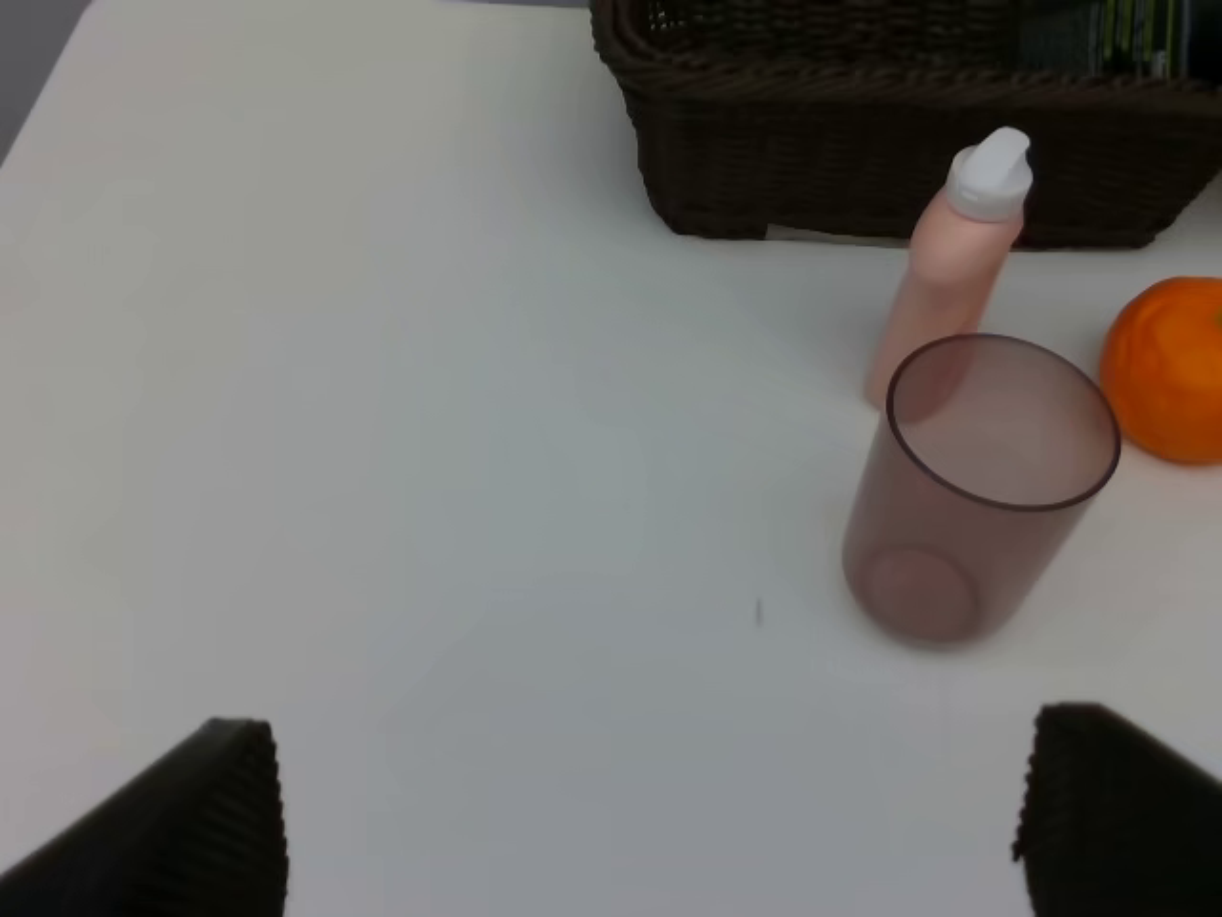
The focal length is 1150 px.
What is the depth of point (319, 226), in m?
0.518
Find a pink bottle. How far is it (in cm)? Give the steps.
Position in the image: (965, 234)
Edge pixels: (909, 251), (991, 287)
Span in pixels = sqrt((991 - 909)^2 + (287 - 251)^2) = 90 px
Physical span ≈ 3.4 cm
Distance from the camera = focal length * physical span / span in pixels = 1150 * 3.4 / 90 = 43.4 cm
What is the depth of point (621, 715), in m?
0.391
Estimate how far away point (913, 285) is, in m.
0.427
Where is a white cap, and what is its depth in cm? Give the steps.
Position in the image: (990, 172)
Edge pixels: (990, 136), (990, 220)
Span in pixels = 220 - 136 = 84 px
Physical span ≈ 2.9 cm
Distance from the camera = focal length * physical span / span in pixels = 1150 * 2.9 / 84 = 39.7 cm
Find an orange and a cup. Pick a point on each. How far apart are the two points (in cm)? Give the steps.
Orange: pixel (1159, 371), depth ≈ 43.6 cm
Cup: pixel (995, 449), depth ≈ 38.0 cm
Gap in the image plane ≈ 8.4 cm
Depth gap = 43.6 - 38.0 = 5.6 cm
Total distance = sqrt(gap in the image plane^2 + depth gap^2) = sqrt(8.4^2 + 5.6^2) = 10.1 cm
